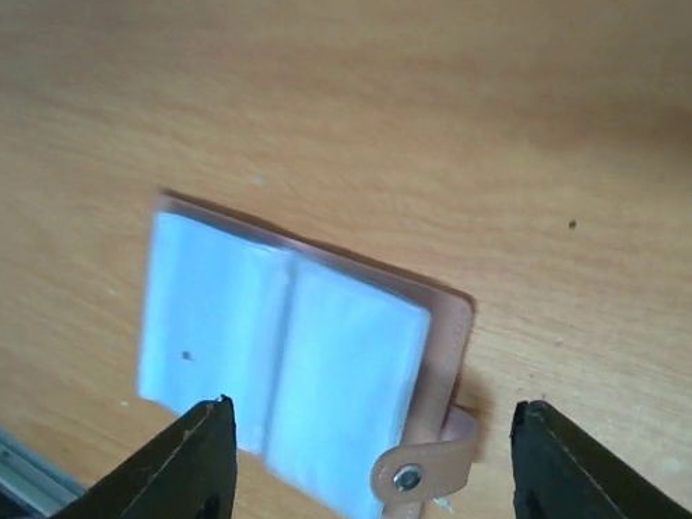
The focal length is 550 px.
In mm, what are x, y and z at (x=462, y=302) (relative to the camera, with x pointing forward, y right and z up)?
(193, 41, -15)

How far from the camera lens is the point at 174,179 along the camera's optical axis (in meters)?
0.256

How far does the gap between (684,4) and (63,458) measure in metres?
0.379

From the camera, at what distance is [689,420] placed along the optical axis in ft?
0.535

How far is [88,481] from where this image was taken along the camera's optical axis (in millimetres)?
331

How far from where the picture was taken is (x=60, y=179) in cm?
29.8

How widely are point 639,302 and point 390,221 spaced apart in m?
0.087

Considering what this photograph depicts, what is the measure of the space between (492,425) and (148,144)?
0.195m

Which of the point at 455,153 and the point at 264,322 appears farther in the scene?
the point at 264,322

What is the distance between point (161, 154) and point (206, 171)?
0.028 meters

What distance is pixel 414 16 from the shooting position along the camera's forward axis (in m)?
0.185

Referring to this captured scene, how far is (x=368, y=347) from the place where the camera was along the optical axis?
201 millimetres

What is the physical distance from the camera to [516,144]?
0.175 m

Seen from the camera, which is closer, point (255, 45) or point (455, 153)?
point (455, 153)

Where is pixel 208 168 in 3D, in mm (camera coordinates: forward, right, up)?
(244, -60, 40)

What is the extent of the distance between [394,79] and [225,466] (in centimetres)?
14.3

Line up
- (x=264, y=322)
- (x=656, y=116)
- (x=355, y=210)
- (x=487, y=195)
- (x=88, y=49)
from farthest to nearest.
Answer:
(x=88, y=49)
(x=264, y=322)
(x=355, y=210)
(x=487, y=195)
(x=656, y=116)

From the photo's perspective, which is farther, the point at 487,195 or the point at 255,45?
the point at 255,45

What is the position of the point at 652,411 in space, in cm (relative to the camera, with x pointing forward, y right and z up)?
(16.8, 9.5, -4.7)

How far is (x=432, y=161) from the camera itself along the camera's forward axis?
191 millimetres

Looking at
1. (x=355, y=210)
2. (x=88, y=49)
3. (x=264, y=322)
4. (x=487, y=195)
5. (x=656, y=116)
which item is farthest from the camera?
(x=88, y=49)

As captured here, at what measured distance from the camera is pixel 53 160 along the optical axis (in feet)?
0.980

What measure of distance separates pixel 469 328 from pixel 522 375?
0.024 meters
